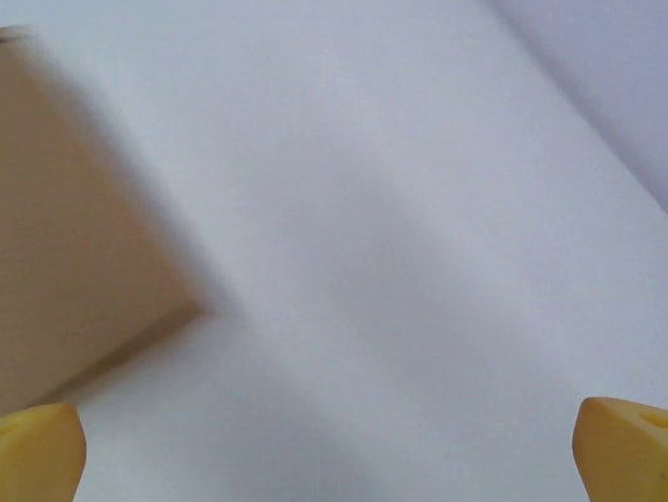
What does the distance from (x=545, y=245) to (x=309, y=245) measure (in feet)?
0.673

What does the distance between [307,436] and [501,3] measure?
445 millimetres

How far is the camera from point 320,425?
250mm

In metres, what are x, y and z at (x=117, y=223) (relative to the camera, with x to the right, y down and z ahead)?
(-0.105, -0.014, 0.238)

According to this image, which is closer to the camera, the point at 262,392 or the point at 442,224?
the point at 262,392

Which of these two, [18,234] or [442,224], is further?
[442,224]

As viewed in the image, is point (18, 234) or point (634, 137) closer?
point (18, 234)

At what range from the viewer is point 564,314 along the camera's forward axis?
14.45 inches

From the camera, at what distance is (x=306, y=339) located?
0.263 meters

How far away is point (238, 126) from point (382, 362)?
0.527 ft

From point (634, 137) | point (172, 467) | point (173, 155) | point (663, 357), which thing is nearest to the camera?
point (172, 467)

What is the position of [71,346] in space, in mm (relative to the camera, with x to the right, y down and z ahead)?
(-112, 41, 210)

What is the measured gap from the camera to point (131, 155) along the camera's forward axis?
253 millimetres

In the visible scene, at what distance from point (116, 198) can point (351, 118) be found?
0.167 metres

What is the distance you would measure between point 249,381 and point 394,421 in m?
0.084

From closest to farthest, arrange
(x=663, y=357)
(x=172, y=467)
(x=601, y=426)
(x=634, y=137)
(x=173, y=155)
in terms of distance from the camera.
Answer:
(x=601, y=426) < (x=172, y=467) < (x=173, y=155) < (x=663, y=357) < (x=634, y=137)

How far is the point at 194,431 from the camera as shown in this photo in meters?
0.221

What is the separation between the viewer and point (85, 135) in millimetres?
246

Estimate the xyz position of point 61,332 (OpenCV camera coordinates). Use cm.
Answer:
(-11.7, 3.5, 21.0)

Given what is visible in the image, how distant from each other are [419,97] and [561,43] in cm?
18.9

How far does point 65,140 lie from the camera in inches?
9.44

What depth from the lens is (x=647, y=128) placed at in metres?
0.461

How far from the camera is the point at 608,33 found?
0.437 m
